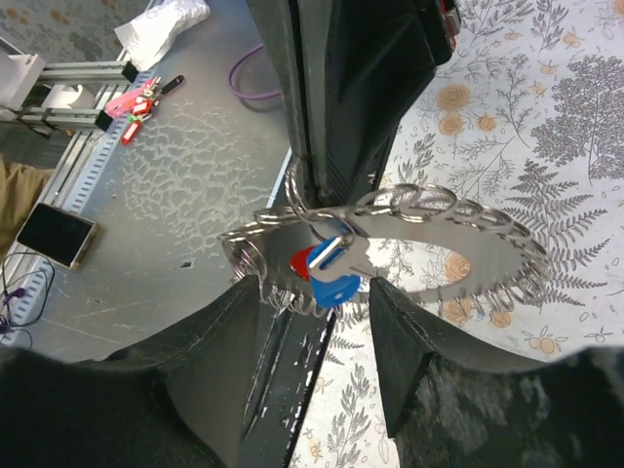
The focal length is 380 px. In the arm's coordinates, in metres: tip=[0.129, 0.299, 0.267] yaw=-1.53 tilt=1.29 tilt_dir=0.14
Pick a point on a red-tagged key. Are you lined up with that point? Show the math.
Red-tagged key: at (297, 255)
Going straight down, the gripper lands at: (313, 286)
Gap right in the picture ~ -0.007 m
Gap up in the picture ~ 0.014 m
Picture right, in the arm's axes = (cos(yaw), sin(yaw)) = (cos(-1.53), sin(-1.53)) = (0.041, -0.999)
Picture up, in the arm's axes = (-sin(yaw), cos(yaw)) = (0.999, 0.041)
Move = gap right * picture right + gap up * picture up = -0.007 * (0.041, -0.999) + 0.014 * (0.999, 0.041) = (0.014, 0.008) m
Target = tip + move = (0.129, 0.299) + (0.014, 0.008) = (0.143, 0.307) m
Length of the move = sqrt(0.014**2 + 0.008**2) = 0.016 m
Lined up (within 0.02 m)? 0.016 < 0.02, so yes
